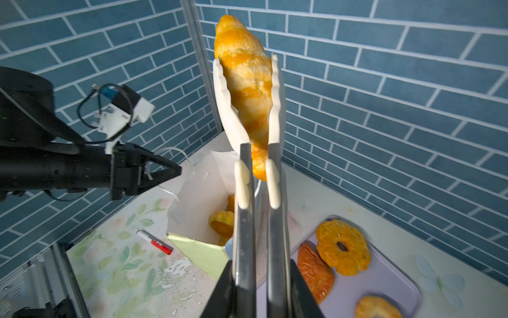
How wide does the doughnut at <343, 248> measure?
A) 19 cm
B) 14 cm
B

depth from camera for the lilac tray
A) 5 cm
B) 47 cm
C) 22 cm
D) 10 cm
B

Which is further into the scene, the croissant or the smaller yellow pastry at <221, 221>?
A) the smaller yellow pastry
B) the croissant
A

